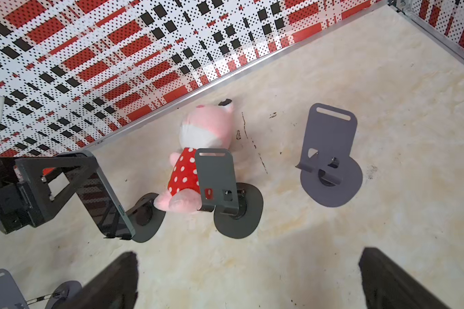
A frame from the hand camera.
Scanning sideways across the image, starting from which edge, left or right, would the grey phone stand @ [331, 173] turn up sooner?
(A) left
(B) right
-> (B) right
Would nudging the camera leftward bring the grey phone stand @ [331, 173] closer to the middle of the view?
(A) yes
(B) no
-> (B) no
